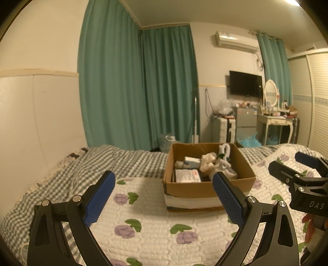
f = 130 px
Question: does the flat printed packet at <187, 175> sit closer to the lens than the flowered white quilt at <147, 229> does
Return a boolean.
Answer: False

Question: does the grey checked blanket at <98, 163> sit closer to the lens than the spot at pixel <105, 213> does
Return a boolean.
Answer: False

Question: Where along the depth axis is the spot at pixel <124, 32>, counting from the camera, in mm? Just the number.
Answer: 1111

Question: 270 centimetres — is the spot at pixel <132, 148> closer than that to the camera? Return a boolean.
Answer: True

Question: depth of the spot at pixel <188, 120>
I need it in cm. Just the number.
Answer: 213.4

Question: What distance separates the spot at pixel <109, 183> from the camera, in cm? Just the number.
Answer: 9.2

